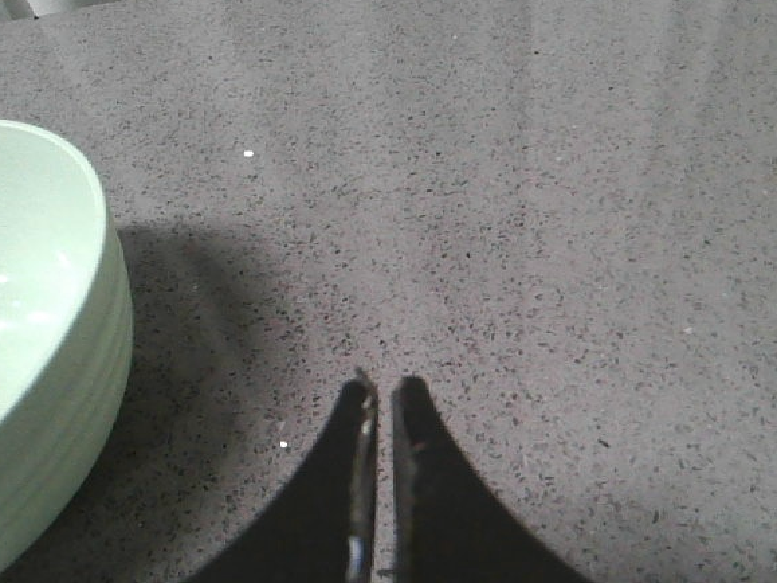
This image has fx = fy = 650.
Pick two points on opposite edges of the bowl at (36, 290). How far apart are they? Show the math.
True size ≈ 14.1 cm
Opposite edges: (36, 128), (36, 536)
Size in the image = 536 − 128 = 408 px
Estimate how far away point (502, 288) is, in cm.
28.6
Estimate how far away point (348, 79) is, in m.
0.423
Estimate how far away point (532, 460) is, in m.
0.230
